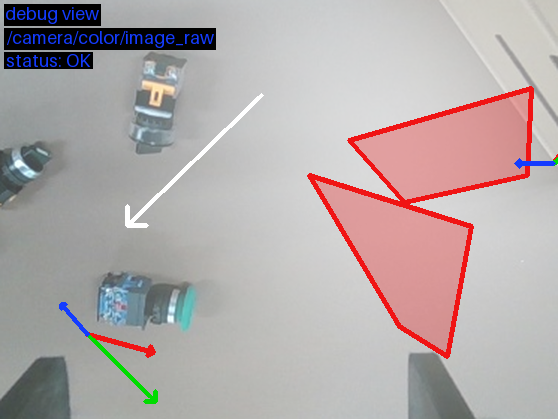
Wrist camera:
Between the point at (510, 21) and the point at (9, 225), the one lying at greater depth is the point at (9, 225).
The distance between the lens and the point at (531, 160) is 48.3 centimetres.
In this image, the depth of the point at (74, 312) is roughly 52.8 centimetres.
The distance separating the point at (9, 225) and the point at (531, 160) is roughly 44.5 centimetres.
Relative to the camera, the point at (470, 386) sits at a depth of 56.9 centimetres.
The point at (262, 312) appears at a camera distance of 53.2 centimetres.
